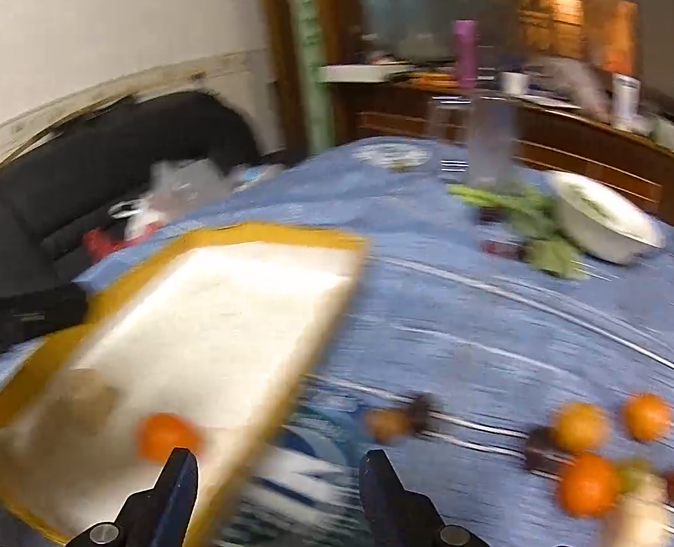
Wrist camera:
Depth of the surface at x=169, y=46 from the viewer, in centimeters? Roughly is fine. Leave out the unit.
124

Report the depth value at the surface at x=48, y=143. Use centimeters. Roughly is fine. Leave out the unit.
89

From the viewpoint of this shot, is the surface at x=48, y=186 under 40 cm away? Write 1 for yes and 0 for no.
0

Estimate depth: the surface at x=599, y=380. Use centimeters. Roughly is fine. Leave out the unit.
24

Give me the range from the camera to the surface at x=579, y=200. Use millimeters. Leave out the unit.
414

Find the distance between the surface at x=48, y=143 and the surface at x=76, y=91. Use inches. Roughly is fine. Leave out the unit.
10

